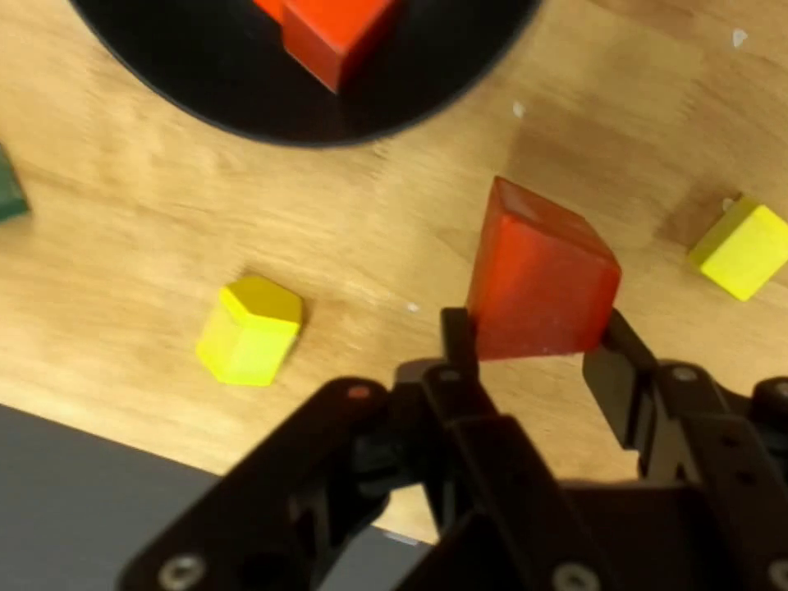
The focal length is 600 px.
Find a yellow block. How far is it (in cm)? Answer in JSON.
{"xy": [750, 243], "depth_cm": 26.2}
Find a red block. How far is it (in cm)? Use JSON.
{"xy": [546, 276], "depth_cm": 14.6}
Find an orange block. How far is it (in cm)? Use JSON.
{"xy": [334, 29], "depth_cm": 20.5}
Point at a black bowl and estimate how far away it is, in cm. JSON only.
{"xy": [199, 46], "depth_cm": 23.1}
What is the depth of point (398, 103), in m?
0.218
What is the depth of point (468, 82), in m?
0.197
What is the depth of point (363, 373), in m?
0.323
